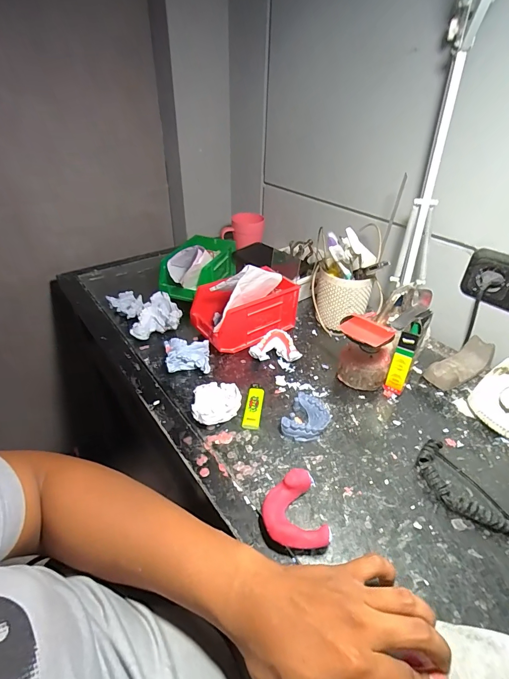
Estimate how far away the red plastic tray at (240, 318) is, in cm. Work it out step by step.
Edges: (189, 319), (296, 313)
Real size ≈ 19.0 cm
Apparent size = √((296 - 189)² + (319 - 313)²) = 107 px
Focal length ≈ 350 px
Depth = focal length × real size / apparent size = 350 × 19.0 / 107 = 62.1 cm
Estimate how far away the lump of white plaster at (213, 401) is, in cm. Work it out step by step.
Edges: (191, 404), (241, 404)
Real size ≈ 6.9 cm
Apparent size = 241 - 191 = 50 px
Depth = focal length × real size / apparent size = 350 × 6.9 / 50 = 48.3 cm
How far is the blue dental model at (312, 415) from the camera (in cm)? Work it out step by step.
Edges: (319, 398), (293, 439)
Real size ≈ 6.6 cm
Apparent size = √((319 - 293)² + (439 - 398)²) = 49 px
Depth = focal length × real size / apparent size = 350 × 6.6 / 49 = 47.1 cm
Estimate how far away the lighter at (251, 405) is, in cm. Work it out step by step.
Edges: (256, 385), (249, 430)
Real size ≈ 6.4 cm
Apparent size = √((256 - 249)² + (430 - 385)²) = 46 px
Depth = focal length × real size / apparent size = 350 × 6.4 / 46 = 48.7 cm
